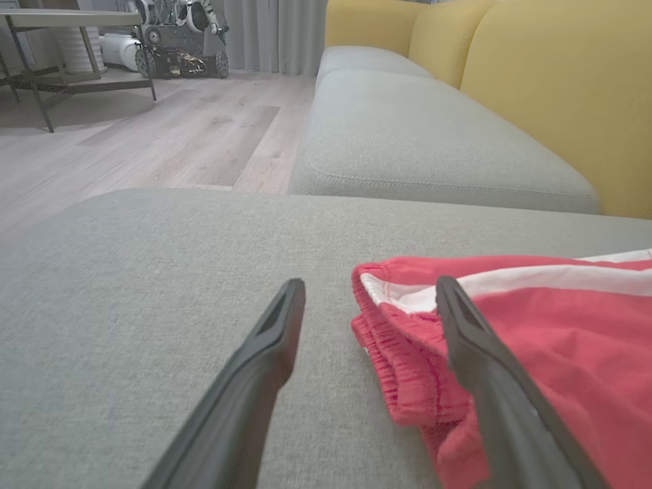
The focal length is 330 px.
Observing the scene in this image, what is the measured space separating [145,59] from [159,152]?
1.50 metres

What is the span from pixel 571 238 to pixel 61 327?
42.1 centimetres

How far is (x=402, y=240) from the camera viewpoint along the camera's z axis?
0.29 m

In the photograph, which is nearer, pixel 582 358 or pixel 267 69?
pixel 582 358

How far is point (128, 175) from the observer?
4.171ft

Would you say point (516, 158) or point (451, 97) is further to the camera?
point (451, 97)

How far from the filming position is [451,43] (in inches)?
58.42

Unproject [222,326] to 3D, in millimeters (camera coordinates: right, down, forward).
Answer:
(-63, 50, 210)

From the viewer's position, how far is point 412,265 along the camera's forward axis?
18.8 cm

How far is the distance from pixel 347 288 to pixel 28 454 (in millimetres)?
181

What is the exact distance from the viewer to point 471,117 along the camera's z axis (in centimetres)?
77.5

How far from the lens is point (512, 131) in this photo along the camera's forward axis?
73.0 cm

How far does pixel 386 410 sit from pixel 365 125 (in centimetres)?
59.9

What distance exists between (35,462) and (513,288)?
26.0 centimetres

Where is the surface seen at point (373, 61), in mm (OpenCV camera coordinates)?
(243, -935, 1703)

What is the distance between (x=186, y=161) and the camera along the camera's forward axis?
55.51 inches

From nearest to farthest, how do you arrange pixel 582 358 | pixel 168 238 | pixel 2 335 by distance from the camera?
pixel 582 358, pixel 2 335, pixel 168 238

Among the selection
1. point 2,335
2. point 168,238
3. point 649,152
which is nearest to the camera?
point 2,335

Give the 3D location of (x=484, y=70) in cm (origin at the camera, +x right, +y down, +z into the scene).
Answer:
(57.1, -63.2, 115.1)

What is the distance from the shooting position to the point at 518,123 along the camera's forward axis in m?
0.90

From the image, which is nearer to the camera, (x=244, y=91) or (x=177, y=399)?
(x=177, y=399)

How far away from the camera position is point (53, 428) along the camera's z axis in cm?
16.1

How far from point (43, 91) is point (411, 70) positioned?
6.545 feet
